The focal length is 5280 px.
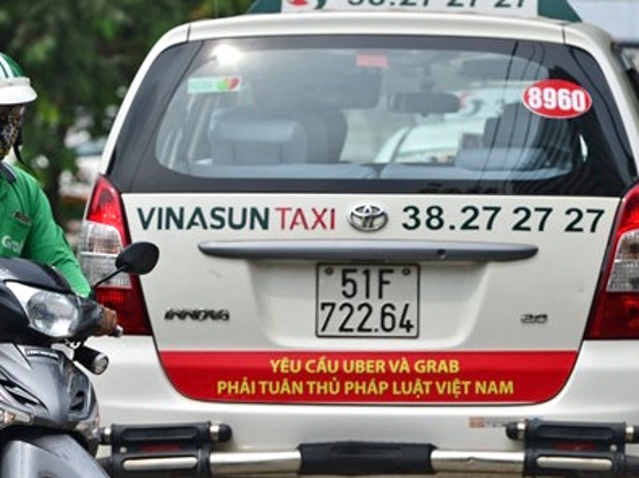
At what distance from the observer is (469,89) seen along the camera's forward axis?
1537 centimetres

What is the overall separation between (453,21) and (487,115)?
290 mm

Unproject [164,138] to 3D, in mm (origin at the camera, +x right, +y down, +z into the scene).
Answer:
(-447, -291, 15171)

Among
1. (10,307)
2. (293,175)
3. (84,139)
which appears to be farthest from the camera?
(84,139)

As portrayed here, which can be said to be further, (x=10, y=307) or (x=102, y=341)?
(x=102, y=341)

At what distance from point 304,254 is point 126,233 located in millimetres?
615

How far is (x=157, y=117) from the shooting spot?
15.2 meters

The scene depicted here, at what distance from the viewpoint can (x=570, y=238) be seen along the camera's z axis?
14598 mm

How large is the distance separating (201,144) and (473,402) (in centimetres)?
123

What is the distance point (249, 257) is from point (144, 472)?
0.67m

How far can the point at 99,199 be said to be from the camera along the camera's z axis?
1508 cm

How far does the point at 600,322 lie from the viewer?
14.6 meters

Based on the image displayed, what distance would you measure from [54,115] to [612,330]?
39363 millimetres

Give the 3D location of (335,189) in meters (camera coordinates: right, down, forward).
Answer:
(0.05, -0.14, 14.68)

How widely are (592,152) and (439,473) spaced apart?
1068 millimetres

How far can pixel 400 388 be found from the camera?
14578mm

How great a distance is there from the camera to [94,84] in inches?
2266

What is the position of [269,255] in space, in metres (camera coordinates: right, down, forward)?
(-0.14, 0.05, 14.60)

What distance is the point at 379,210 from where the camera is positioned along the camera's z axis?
574 inches

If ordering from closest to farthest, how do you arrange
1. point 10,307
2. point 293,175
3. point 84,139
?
point 10,307
point 293,175
point 84,139

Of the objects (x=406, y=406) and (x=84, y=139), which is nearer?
(x=406, y=406)

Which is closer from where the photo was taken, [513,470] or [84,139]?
[513,470]

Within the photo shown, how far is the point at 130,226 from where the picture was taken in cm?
1490
